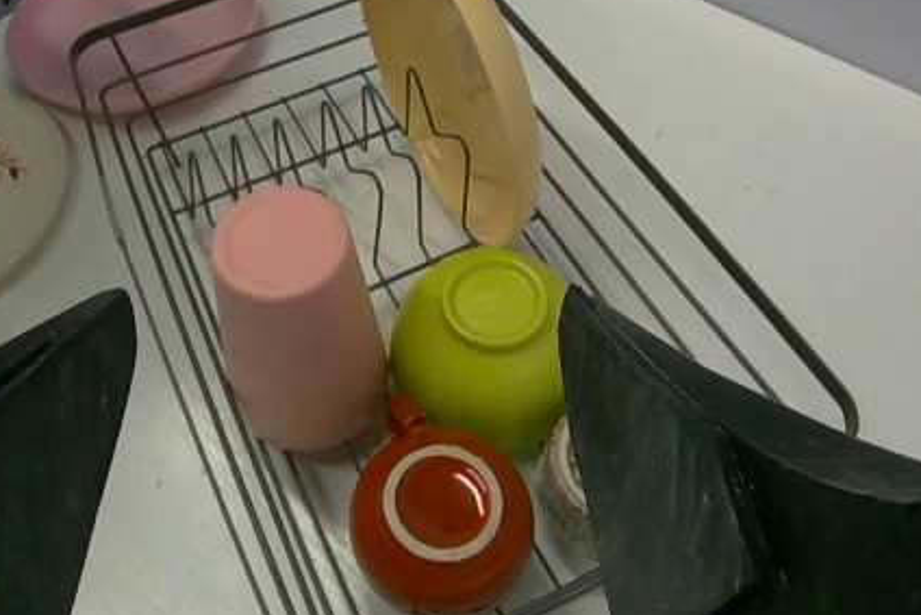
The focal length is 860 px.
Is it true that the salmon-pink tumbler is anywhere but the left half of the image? no
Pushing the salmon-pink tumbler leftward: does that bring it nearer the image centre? no
